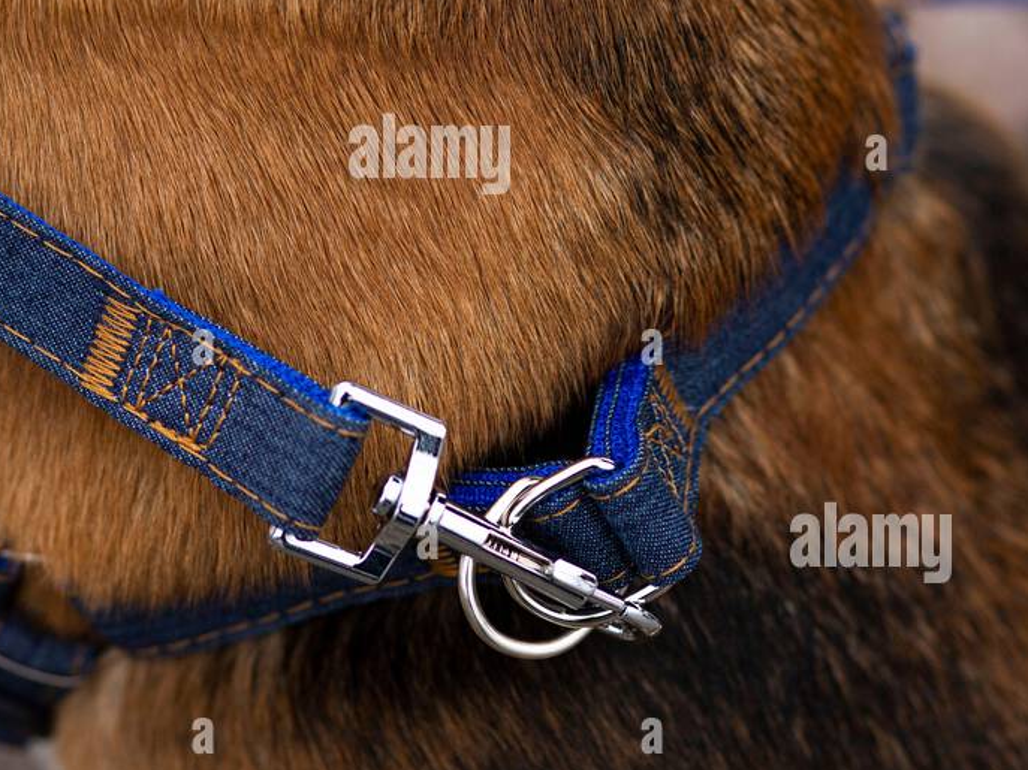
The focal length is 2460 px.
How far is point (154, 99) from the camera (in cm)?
38.5
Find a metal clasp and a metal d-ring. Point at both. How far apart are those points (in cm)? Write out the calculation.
Metal clasp: at (479, 543), depth ≈ 38.8 cm
Metal d-ring: at (521, 594), depth ≈ 39.6 cm
Offset across the image ≈ 1.1 cm
Depth offset = 39.6 − 38.8 = 0.8 cm
Straight-line distance = √(offset across the image² + depth offset²) = √(1.1² + 0.8²) = 1.4 cm
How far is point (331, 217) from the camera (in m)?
0.391
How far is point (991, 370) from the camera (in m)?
0.458
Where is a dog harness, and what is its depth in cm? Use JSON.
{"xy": [171, 377], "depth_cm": 38.7}
